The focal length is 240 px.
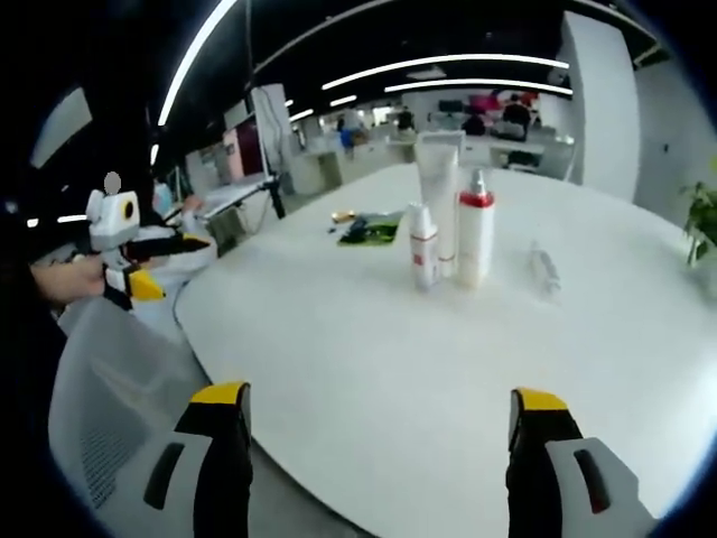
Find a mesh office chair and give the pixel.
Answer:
[113,393]

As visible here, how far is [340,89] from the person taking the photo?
12.815 ft

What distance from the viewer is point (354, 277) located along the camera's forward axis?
1.226 feet

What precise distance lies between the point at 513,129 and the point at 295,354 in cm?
374.8

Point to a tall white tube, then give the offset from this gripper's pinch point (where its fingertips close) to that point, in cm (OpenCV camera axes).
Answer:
[437, 185], offset (6.6, -16.9, 13.2)

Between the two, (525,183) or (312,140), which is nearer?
(525,183)

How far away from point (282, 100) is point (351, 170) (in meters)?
2.880

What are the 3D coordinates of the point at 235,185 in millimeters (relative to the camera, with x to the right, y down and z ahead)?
(-538, -376, 767)

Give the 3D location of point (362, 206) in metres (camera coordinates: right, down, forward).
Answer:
(-0.029, -0.210, 0.649)

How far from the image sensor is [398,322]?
0.930 feet

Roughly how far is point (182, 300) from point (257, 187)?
1.369 feet

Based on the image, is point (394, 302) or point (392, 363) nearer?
point (392, 363)

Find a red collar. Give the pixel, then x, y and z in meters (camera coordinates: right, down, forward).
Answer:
[476, 200], at (0.116, -0.090, 0.236)

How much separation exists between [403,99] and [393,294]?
5139 mm

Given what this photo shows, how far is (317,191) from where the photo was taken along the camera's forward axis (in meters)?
3.656

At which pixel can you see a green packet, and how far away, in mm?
(371, 231), 493 mm

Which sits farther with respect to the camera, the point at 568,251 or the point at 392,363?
the point at 568,251

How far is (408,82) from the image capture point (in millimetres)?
3537

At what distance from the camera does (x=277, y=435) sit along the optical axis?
0.183 m

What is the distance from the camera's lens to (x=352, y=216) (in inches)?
23.24

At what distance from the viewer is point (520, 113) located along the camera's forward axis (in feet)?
8.780
